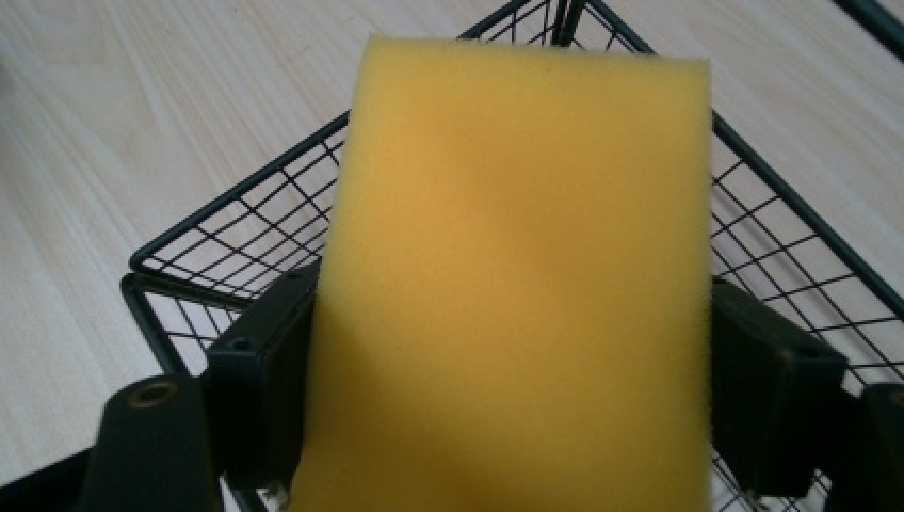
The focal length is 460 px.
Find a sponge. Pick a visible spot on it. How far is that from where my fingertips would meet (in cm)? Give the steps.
Where the fingertips would meet: pixel (487, 291), depth ≈ 11.2 cm
Sponge: pixel (512, 289), depth ≈ 8.0 cm
Forward = object depth − fingertip depth = 8.0 − 11.2 = -3.2 cm
Right of the fingertips ≈ 0.2 cm
Down from the fingertips ≈ -0.3 cm
Total distance = √(forward² + right² + down²) = √((-3.2)² + 0.2² + (-0.3)²) = 3.2 cm
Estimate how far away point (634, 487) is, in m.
0.074
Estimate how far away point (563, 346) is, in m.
0.078
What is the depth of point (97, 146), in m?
0.210
